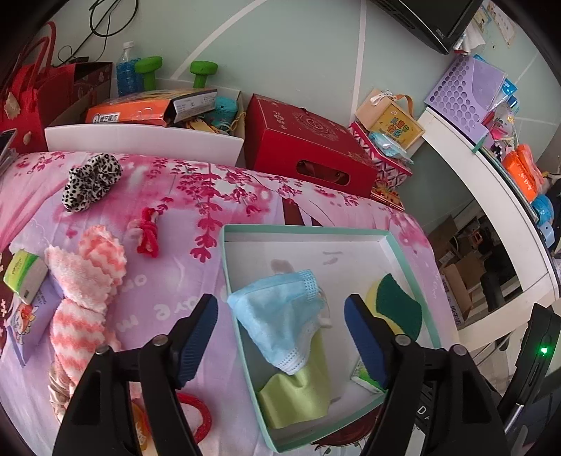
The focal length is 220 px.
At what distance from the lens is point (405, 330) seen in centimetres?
23.7

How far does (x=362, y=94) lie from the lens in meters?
0.556

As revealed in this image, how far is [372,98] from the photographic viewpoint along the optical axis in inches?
20.12

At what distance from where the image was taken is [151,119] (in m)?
0.255

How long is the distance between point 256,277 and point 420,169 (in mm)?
1073

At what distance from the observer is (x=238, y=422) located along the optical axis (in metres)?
0.142

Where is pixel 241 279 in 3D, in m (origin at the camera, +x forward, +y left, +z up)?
(0.232, 0.042, -0.042)

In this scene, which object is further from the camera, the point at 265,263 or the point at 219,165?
the point at 219,165

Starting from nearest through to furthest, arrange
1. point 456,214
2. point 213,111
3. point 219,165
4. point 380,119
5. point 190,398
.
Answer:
point 190,398 → point 219,165 → point 213,111 → point 380,119 → point 456,214

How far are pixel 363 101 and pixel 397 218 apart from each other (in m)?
0.432

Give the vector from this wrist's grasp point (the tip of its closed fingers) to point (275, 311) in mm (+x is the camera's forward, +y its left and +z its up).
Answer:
(33, 3, -20)

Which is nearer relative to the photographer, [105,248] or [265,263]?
[105,248]

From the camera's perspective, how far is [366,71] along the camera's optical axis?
48.2 cm

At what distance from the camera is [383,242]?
368mm

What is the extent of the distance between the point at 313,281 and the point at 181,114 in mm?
326

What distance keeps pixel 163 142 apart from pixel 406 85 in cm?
77.6

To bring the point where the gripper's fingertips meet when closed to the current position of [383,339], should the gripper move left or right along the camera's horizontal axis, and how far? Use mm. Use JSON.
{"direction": "right", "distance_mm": 42}

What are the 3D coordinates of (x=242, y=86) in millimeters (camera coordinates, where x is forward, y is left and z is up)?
(496, 107, 444)

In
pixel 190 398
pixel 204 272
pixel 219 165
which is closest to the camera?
pixel 190 398

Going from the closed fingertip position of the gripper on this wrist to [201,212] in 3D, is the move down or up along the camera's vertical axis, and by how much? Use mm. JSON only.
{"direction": "up", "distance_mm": 71}

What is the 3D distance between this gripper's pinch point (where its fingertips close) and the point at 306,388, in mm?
94

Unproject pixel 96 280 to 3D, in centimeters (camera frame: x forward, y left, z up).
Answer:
(13.6, 16.0, -3.4)

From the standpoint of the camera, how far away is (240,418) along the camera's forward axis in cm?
14.4

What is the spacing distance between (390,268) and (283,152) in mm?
308

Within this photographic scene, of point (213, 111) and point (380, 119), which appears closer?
point (213, 111)

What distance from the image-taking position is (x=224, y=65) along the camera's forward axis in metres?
0.431

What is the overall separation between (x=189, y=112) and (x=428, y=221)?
1.641 metres
